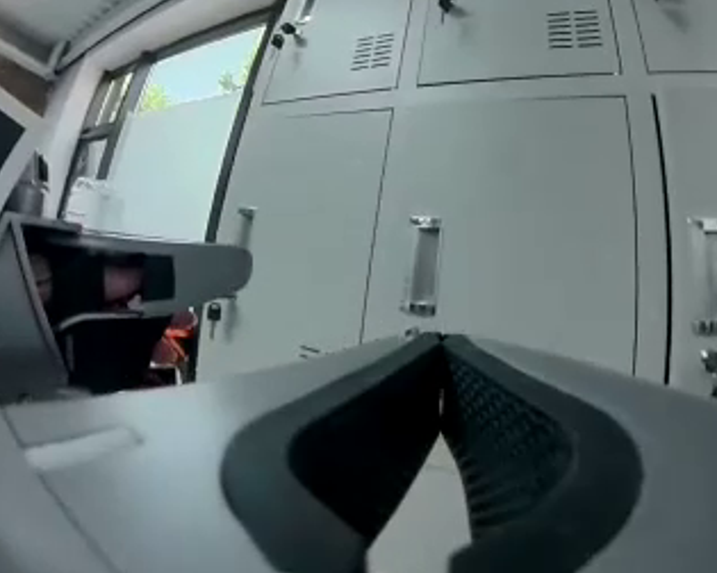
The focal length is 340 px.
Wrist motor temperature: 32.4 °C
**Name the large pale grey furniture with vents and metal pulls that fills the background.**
metal storage cabinets

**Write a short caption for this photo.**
Gripper facing grey cabinets in an office

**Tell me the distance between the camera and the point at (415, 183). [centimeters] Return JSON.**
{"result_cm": 39}

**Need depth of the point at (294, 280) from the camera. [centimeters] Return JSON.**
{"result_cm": 47}

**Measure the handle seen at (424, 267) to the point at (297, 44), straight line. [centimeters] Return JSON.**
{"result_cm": 45}

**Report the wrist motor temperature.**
The wrist motor temperature is 32.4 °C.

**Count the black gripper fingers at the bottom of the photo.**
two

